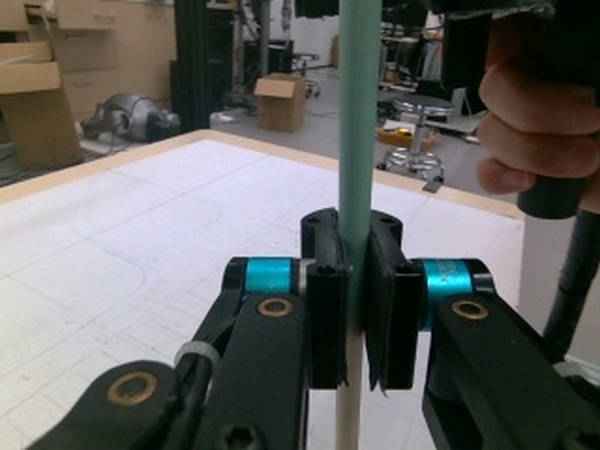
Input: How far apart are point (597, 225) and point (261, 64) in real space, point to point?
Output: 3.7 m.
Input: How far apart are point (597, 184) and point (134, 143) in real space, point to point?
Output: 2.6 m.
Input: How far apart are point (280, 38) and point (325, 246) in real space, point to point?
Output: 4.4 m.
